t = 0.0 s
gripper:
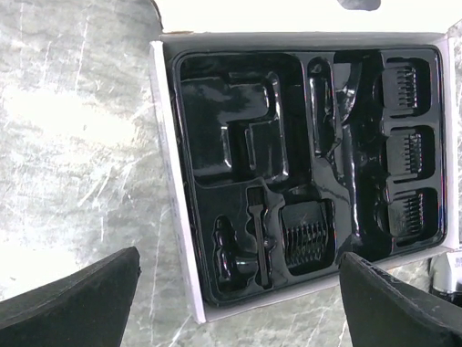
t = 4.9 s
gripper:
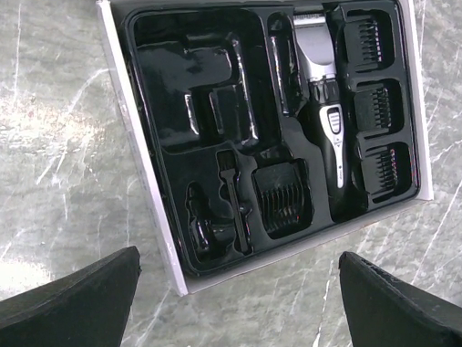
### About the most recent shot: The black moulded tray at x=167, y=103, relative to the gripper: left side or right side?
left

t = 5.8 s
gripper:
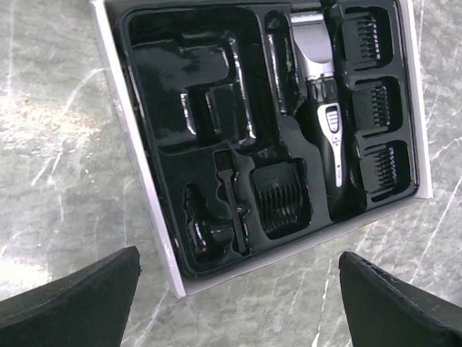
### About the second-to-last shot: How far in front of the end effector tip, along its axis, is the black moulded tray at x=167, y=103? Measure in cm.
17.3 cm

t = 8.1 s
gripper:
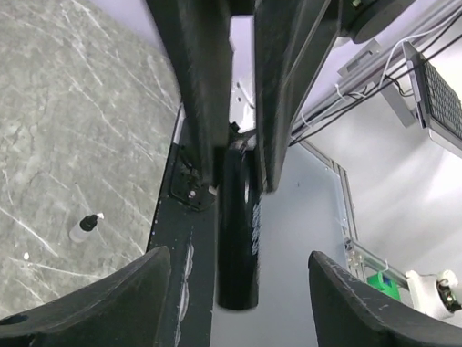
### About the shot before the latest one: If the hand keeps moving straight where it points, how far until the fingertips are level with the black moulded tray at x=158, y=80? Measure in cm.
18.1 cm

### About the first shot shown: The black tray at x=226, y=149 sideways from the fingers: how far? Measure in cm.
left: 1.9 cm

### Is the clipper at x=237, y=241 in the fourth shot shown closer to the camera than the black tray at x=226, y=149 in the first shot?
yep

